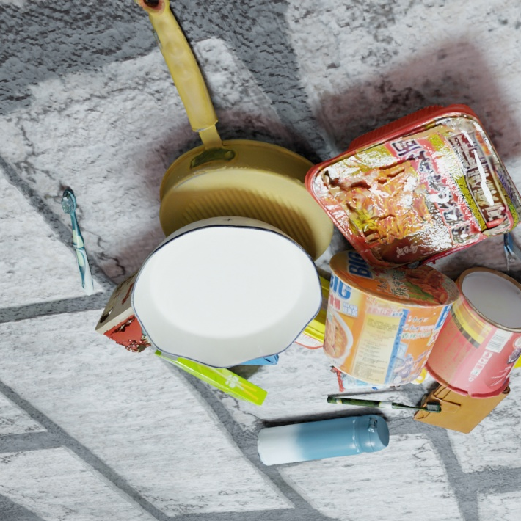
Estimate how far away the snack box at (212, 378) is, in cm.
99.7
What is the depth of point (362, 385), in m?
0.996
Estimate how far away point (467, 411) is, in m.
1.033
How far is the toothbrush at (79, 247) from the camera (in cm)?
84.1
